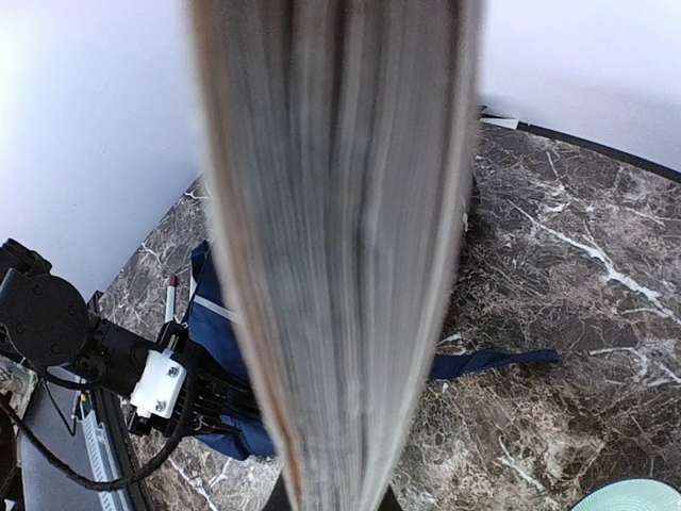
<question>So how far away from us is pixel (30,207) in this picture? Give it in m.</question>
<answer>around 0.638 m</answer>
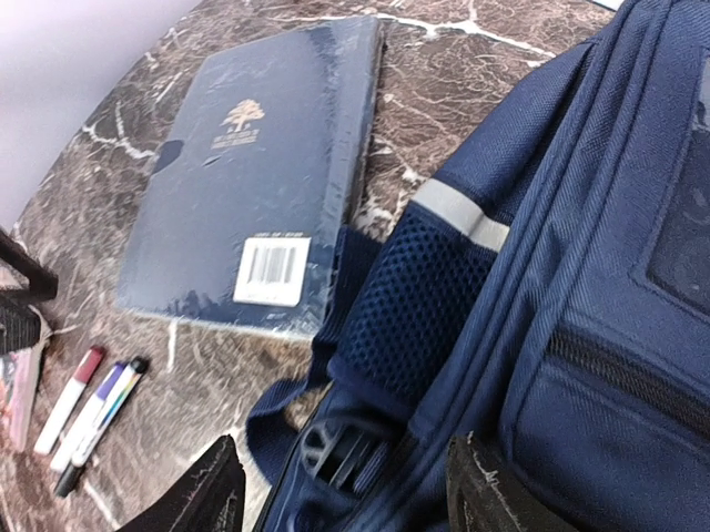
<question>So how far away from us is pixel (392,123) in this picture? Give it in m.</question>
<answer>around 0.209 m</answer>
